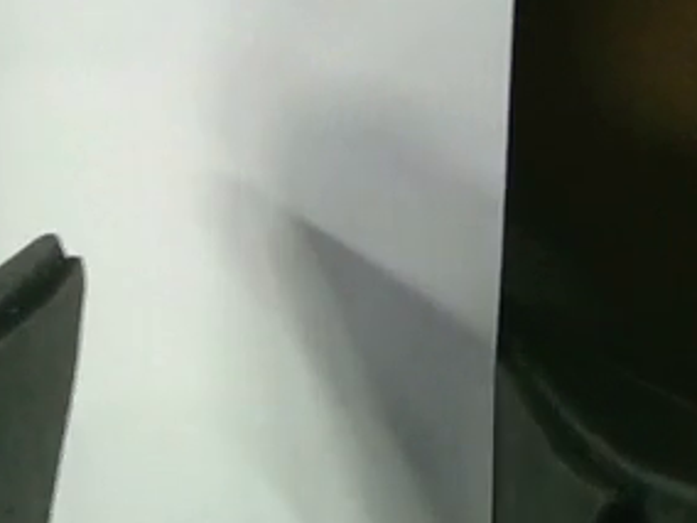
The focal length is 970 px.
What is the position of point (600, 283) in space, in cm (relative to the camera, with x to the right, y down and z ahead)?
(3.6, 0.3, 14.0)

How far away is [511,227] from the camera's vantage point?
0.493 ft

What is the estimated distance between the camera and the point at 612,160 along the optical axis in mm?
132

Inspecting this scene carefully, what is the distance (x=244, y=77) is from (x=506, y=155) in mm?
63

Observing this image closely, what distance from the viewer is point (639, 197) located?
0.433ft

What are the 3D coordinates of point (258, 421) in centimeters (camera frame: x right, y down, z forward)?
(-2.0, 3.5, 21.8)

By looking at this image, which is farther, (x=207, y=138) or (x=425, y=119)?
(x=207, y=138)

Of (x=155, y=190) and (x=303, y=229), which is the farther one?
(x=155, y=190)

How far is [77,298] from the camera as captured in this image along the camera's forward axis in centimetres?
14.4

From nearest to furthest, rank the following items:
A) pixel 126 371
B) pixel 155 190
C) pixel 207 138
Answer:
1. pixel 207 138
2. pixel 155 190
3. pixel 126 371

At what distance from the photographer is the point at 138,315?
0.25 meters

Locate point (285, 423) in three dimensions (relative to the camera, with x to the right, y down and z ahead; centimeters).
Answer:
(-1.4, 3.4, 21.0)

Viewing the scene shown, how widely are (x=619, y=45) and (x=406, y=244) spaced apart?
0.177 feet

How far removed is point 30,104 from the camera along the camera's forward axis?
0.26 m

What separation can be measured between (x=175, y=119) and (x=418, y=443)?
0.282ft

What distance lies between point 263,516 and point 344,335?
0.06 m

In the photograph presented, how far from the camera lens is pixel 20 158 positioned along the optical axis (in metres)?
0.27

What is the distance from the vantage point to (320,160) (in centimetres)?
17.7

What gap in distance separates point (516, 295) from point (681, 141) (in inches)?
1.46

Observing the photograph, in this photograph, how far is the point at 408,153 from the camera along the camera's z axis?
0.525ft

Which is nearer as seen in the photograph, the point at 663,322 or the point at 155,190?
the point at 663,322

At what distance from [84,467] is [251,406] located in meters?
0.10

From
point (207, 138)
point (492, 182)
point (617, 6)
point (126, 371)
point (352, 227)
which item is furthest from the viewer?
point (126, 371)
